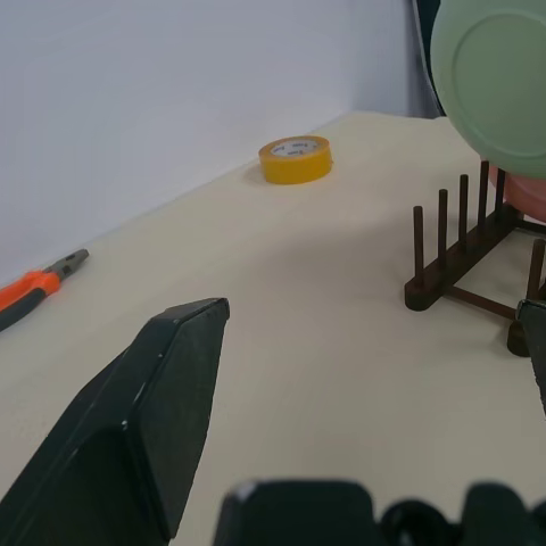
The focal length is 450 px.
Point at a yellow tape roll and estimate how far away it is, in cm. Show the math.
Pixel: (297, 159)
Endpoints: (261, 167), (330, 153)
Apparent size = sqrt((330 - 261)^2 + (167 - 153)^2) = 70 px
True size: about 10.1 cm
Distance from the camera = focal length * true size / apparent size = 450 * 10.1 / 70 = 64.9 cm
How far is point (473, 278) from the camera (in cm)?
40.3
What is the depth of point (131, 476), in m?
0.061
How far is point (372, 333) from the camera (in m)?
0.360
